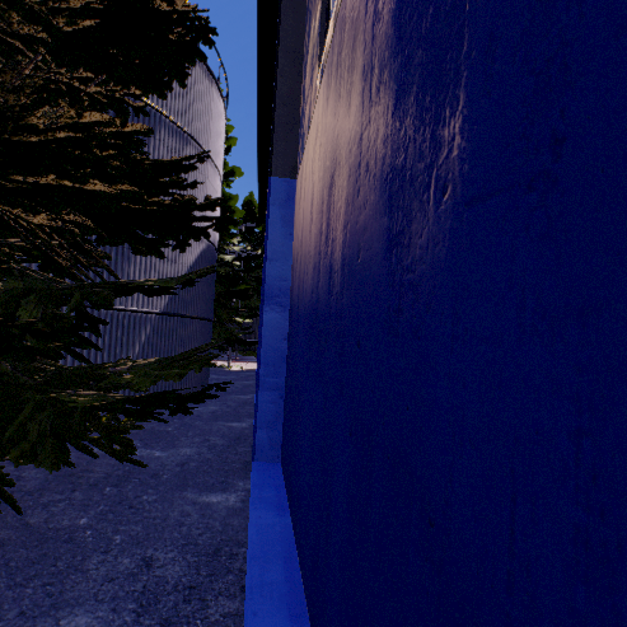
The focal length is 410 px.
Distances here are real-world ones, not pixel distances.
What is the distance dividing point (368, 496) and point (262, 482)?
4.71m

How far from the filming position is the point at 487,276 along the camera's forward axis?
37.2 inches

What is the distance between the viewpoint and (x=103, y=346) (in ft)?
37.0

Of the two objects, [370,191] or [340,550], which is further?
[340,550]

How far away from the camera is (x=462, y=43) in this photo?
1.16 metres

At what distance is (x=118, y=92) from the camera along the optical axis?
99.1 inches

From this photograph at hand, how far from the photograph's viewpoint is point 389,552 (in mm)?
1465

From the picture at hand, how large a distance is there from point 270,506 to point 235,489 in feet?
2.91

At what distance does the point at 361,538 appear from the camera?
183 cm

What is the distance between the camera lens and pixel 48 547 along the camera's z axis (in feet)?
13.5

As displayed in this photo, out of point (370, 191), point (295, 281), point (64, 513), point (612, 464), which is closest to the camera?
point (612, 464)

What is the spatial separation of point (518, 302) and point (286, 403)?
19.6 feet

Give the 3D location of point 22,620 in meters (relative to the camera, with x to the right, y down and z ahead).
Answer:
(-2.19, 2.31, 3.08)

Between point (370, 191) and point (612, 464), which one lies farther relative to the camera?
point (370, 191)

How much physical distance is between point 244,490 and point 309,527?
2.75 metres

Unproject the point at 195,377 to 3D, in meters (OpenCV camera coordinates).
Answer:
(-4.41, 2.40, 15.32)

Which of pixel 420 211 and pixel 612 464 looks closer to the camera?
pixel 612 464

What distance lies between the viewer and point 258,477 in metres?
6.27

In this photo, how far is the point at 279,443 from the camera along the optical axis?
279 inches

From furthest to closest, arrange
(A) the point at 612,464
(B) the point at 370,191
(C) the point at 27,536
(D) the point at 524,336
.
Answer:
1. (C) the point at 27,536
2. (B) the point at 370,191
3. (D) the point at 524,336
4. (A) the point at 612,464

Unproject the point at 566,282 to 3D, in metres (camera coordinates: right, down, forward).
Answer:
(0.44, -0.05, 0.70)

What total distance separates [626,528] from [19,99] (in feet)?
9.73

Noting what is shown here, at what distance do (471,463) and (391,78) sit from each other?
1.67 m
